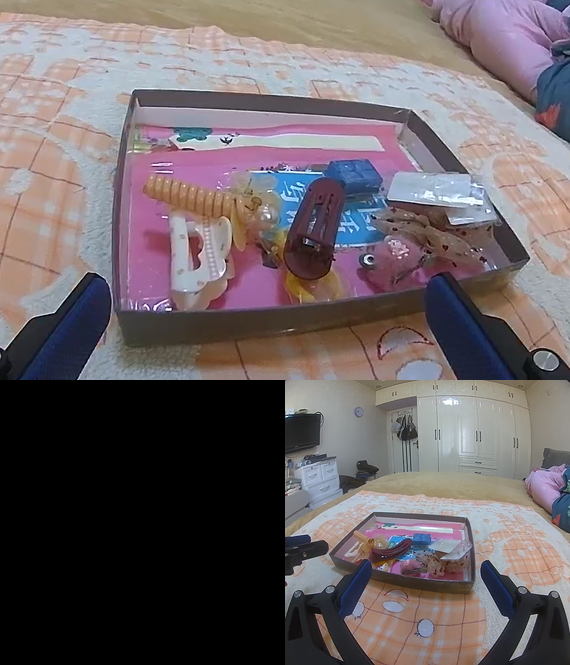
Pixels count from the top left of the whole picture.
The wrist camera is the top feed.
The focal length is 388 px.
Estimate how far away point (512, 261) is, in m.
0.270
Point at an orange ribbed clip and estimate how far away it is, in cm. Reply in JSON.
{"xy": [190, 196], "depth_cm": 23.8}
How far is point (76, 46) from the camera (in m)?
0.476
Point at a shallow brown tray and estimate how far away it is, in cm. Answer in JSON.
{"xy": [468, 175], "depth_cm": 30.6}
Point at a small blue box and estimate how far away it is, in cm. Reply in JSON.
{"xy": [353, 175], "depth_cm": 31.6}
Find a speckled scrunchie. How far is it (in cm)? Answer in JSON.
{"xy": [430, 234], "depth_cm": 27.4}
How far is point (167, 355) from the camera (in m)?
0.190
